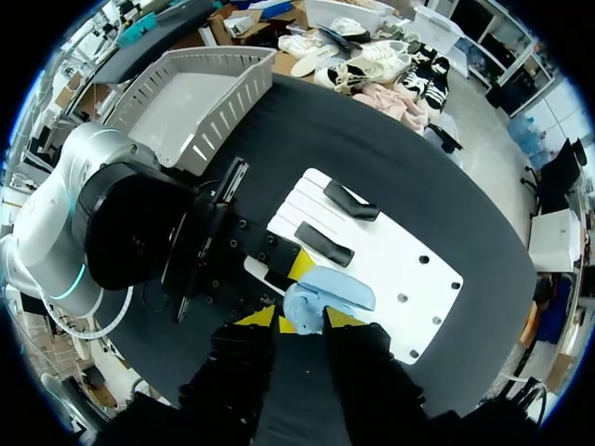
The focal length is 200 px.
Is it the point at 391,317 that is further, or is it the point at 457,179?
the point at 457,179

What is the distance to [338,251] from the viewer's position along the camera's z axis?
212 mm

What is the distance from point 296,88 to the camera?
0.919ft

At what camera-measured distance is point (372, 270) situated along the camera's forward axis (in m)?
0.24

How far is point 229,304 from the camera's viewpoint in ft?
0.41

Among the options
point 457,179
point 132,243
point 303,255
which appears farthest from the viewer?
point 457,179

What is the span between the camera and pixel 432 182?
254 millimetres

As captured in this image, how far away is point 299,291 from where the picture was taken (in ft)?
0.38

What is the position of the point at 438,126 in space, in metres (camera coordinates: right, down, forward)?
(0.929, -0.726, 0.947)

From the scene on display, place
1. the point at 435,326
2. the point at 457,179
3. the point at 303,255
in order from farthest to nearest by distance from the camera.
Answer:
1. the point at 457,179
2. the point at 435,326
3. the point at 303,255

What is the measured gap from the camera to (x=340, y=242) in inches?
9.50

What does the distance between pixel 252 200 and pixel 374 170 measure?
177mm

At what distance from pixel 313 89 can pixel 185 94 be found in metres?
0.28

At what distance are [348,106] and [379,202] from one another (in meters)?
0.17

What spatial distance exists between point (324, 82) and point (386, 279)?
2.037 ft

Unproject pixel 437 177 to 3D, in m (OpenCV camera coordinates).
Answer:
(0.220, -0.090, 0.254)

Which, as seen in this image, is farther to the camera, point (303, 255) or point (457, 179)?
point (457, 179)

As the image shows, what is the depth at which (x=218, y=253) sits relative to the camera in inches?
4.92

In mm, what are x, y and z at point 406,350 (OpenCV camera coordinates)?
(155, 174, 221)

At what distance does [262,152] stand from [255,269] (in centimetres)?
16.6

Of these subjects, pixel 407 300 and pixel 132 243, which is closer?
pixel 132 243

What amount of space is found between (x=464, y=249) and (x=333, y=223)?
23.2 cm

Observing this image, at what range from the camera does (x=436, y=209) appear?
0.817 ft
